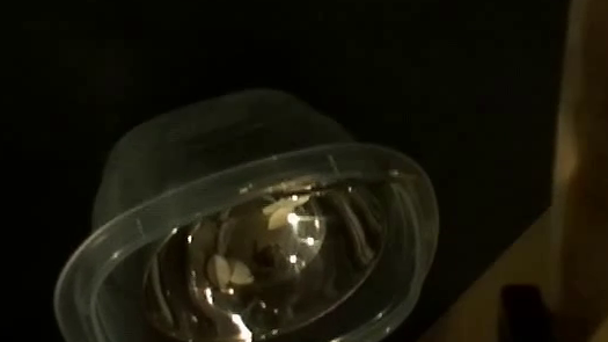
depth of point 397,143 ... 19.0 inches
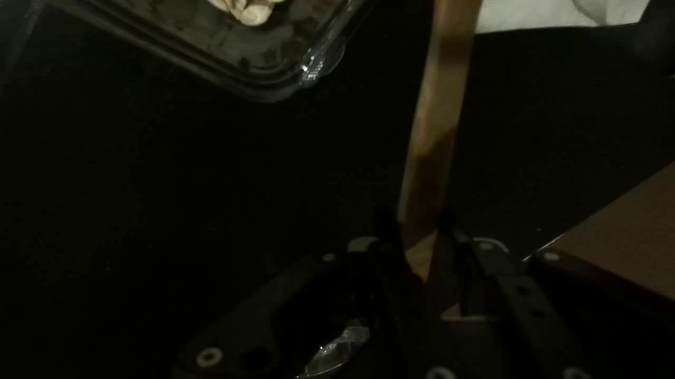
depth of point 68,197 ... 11.8 inches
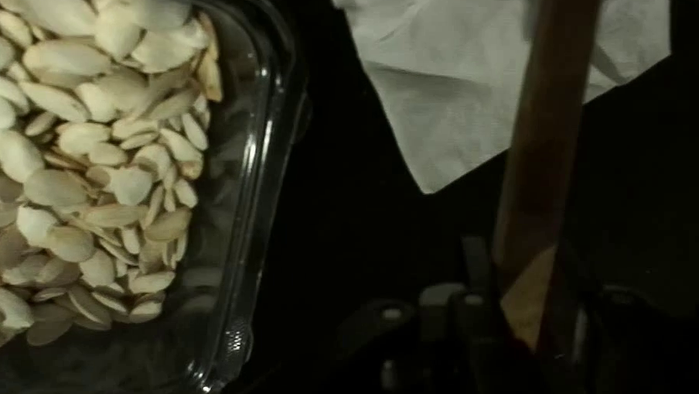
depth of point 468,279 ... 5.6 inches
